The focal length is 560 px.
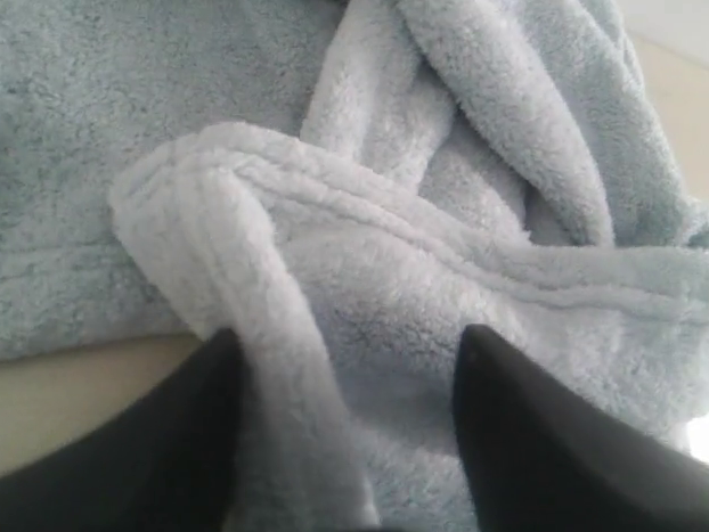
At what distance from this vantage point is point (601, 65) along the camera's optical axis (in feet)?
0.711

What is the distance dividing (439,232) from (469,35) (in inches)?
2.76

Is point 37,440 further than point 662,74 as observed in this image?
No

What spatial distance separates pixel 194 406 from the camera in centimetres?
8.3

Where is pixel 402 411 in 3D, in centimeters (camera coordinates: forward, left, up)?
(14.4, -1.2, -3.7)

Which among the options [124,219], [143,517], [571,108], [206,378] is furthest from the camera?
[571,108]

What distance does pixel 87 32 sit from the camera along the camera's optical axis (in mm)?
158

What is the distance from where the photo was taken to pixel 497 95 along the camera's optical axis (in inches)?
7.38

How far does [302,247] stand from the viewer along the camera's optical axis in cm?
13.1

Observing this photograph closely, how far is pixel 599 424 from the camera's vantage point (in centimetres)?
7.9

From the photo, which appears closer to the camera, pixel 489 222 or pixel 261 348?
pixel 261 348

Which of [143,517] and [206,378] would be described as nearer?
[143,517]

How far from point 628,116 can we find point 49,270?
0.206 meters

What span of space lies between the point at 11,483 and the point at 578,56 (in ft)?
0.725

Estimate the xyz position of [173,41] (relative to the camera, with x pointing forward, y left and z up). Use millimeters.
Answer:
(174, 56, 70)

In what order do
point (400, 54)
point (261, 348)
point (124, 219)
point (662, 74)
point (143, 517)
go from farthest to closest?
point (662, 74), point (400, 54), point (124, 219), point (261, 348), point (143, 517)

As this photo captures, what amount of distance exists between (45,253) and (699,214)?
0.231 m

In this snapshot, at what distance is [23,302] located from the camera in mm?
123

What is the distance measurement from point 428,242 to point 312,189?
0.035 metres

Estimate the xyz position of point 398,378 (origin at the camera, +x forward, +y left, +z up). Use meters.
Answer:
(0.139, -0.011, -0.028)

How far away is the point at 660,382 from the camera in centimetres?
16.0

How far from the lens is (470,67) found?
0.183 m

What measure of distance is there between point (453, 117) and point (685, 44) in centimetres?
33.1
